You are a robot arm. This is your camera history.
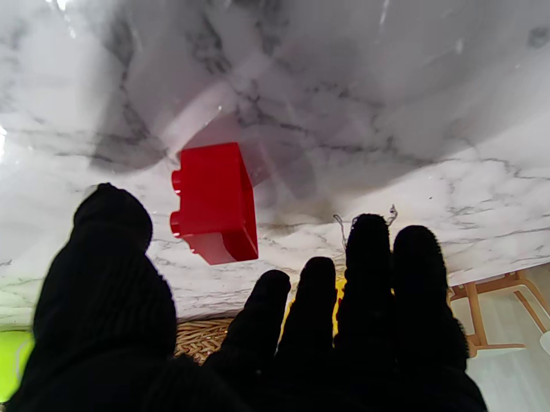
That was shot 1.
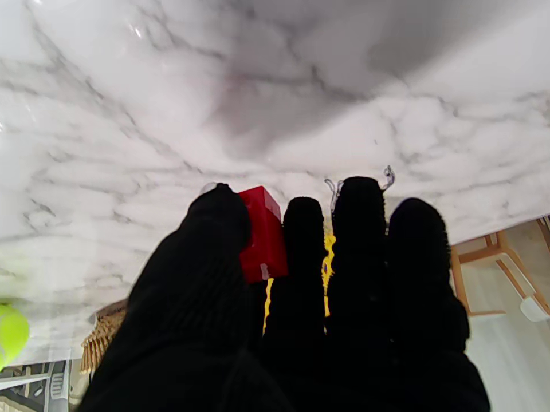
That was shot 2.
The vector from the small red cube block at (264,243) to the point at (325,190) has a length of 111 mm.
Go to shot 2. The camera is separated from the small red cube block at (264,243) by 114 mm.
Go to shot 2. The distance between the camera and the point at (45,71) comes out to 105 mm.
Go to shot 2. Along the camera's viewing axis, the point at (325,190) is 215 mm out.
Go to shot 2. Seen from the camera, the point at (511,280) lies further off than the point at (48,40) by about 553 mm.
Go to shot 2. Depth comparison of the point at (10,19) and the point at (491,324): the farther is the point at (491,324).
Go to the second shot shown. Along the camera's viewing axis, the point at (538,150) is 211 mm out.
